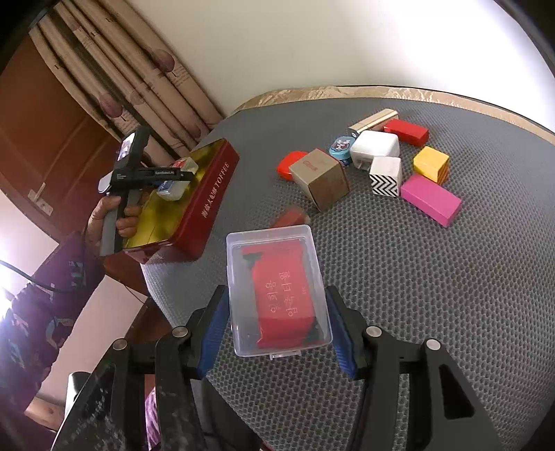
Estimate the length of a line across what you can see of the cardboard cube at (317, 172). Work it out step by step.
Physical size ≈ 6.1 cm
Edges: (304, 156), (339, 200)
Apparent size = √((339 - 304)² + (200 - 156)²) = 56 px
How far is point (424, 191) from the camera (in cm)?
17.2
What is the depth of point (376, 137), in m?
0.22
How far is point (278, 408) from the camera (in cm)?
13.9
